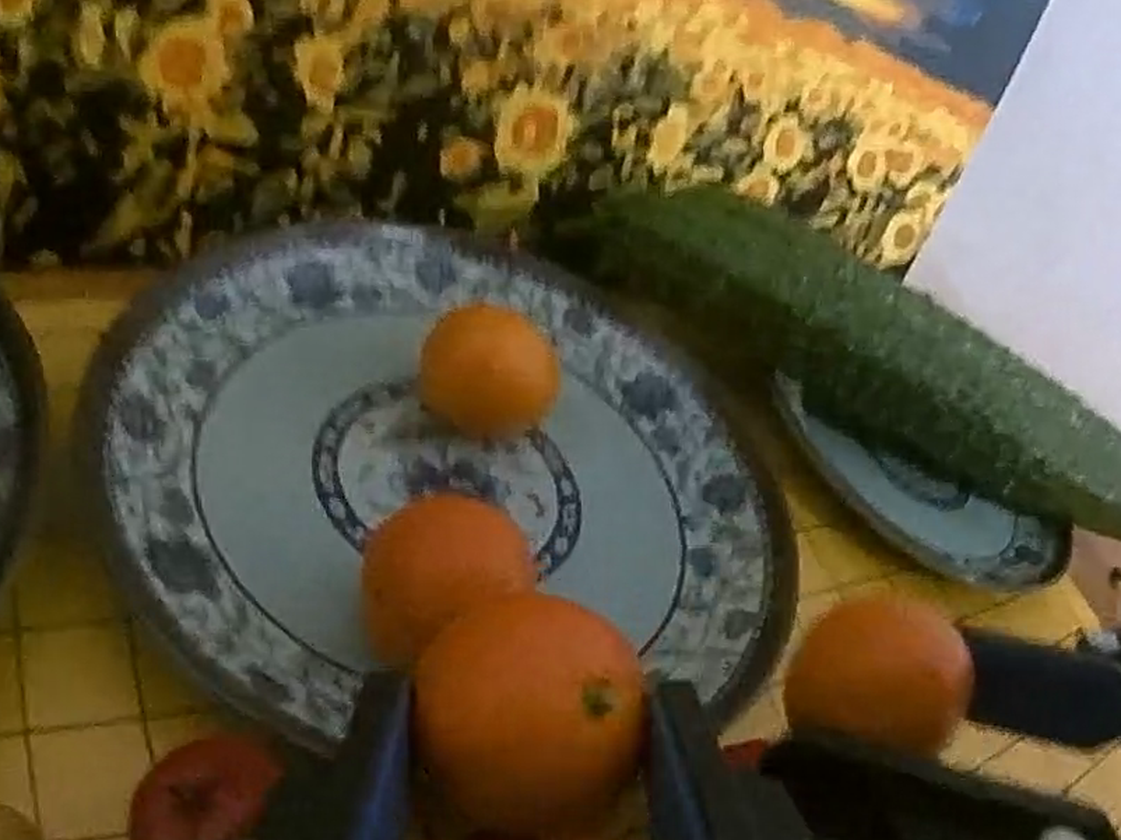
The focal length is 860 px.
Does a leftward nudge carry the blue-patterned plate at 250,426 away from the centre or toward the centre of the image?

Away from the centre

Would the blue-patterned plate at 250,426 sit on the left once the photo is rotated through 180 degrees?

No

